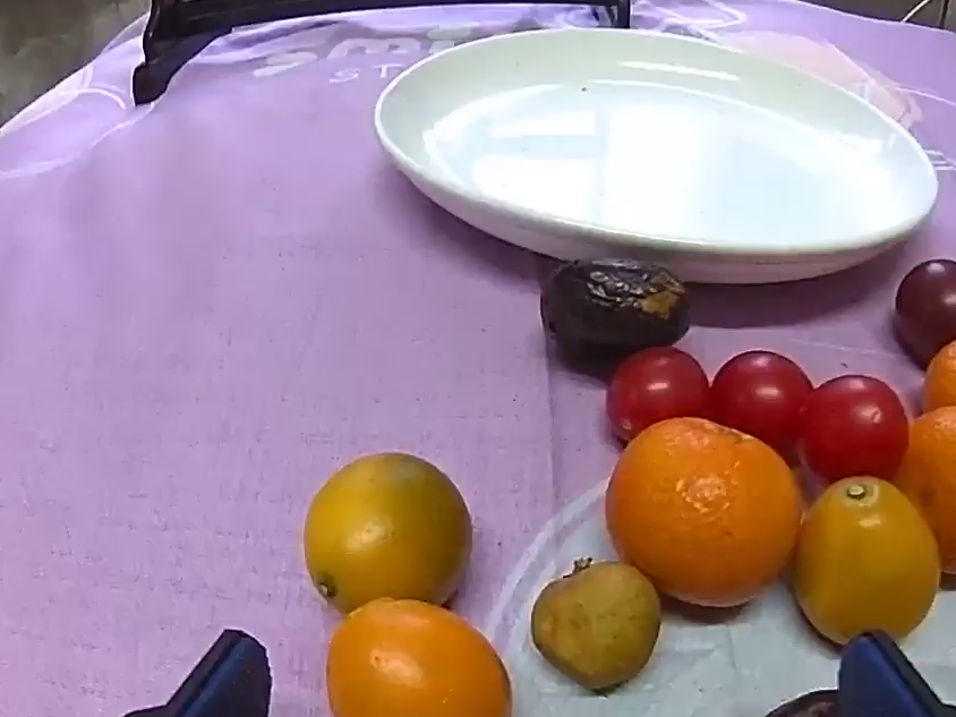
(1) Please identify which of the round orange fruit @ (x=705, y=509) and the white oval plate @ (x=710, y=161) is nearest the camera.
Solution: The round orange fruit.
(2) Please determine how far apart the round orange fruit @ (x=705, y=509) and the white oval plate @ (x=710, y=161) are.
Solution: 22.8 cm.
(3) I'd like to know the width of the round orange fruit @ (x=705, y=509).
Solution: 4.4 cm.
